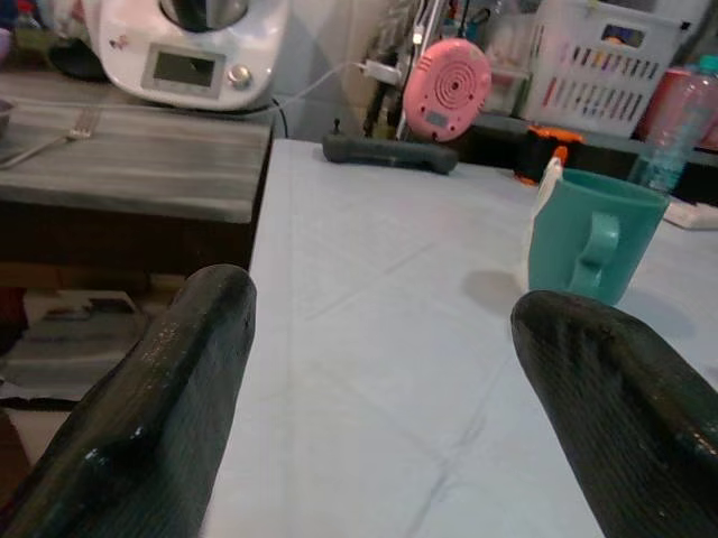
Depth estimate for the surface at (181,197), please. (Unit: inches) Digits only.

16.1

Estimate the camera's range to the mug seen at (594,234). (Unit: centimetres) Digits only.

25.6

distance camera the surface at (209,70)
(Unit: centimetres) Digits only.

72.6

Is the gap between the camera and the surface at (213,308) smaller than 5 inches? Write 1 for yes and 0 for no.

1

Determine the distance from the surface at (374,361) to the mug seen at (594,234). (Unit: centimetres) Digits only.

14.3

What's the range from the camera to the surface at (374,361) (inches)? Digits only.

9.4

